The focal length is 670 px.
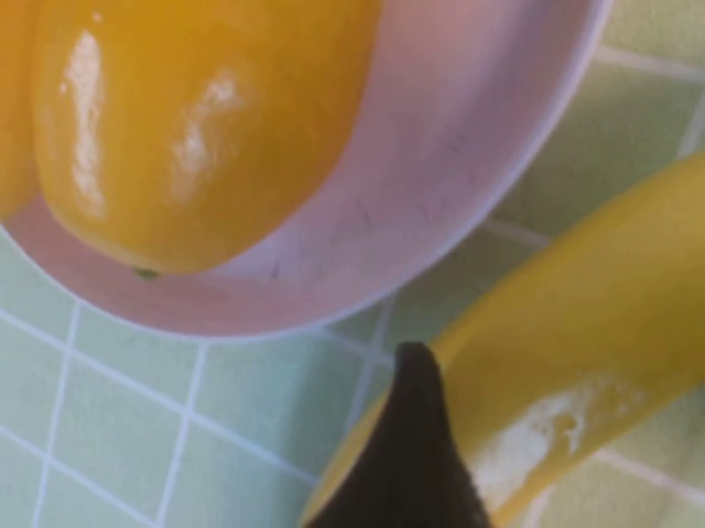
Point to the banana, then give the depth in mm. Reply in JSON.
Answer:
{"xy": [573, 373], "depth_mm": 115}

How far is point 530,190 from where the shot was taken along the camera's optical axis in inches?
5.86

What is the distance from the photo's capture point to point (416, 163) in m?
0.158

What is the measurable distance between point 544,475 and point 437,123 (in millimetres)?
81

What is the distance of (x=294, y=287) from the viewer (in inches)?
6.77

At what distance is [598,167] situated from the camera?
14.2 centimetres

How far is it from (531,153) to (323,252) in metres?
0.057

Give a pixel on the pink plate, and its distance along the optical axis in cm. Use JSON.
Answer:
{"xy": [442, 208], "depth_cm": 15.5}

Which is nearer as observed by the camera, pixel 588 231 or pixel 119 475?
pixel 588 231

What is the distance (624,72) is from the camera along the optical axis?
13.8cm

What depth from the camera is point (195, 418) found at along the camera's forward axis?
198 millimetres

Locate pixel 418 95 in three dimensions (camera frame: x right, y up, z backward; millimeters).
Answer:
(16, 43, -156)

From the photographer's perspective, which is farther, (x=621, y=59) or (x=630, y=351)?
(x=621, y=59)

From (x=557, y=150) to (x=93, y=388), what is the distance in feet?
0.519

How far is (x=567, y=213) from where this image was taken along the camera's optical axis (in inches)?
5.73

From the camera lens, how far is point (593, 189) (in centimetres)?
14.3

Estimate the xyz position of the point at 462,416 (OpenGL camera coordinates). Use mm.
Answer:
(20, -25, -120)

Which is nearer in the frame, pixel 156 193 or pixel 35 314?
pixel 156 193

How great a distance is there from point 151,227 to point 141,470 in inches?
4.29
